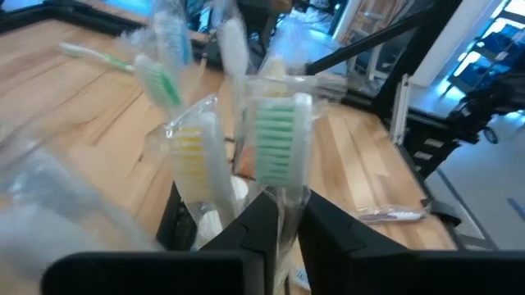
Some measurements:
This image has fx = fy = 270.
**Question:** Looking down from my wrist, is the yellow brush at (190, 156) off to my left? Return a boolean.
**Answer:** True

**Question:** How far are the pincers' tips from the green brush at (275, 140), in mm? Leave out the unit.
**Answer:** 37

